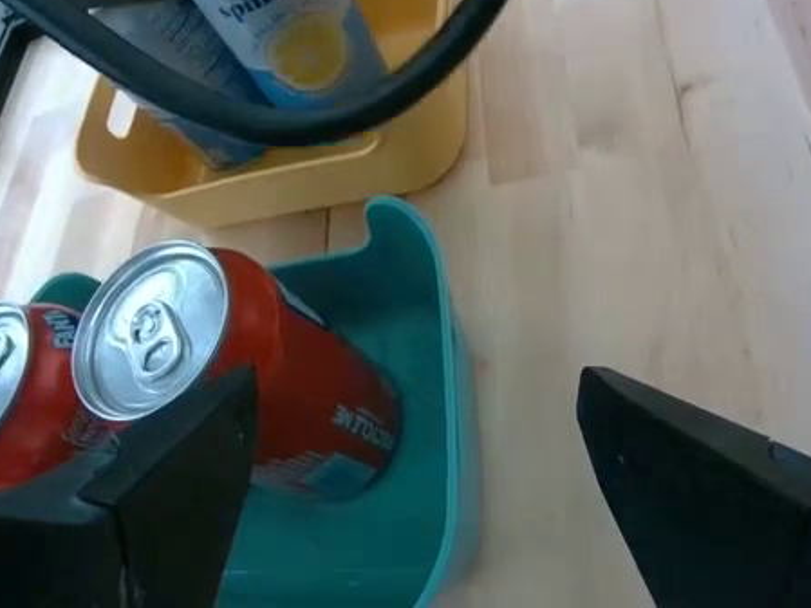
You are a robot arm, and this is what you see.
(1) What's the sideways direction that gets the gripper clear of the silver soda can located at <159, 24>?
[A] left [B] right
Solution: [B] right
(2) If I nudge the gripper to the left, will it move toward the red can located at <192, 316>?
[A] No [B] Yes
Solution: [B] Yes
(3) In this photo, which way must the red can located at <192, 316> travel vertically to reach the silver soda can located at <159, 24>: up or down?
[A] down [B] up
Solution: [B] up
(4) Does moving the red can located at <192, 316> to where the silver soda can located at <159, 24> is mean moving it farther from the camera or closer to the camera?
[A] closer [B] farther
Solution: [B] farther
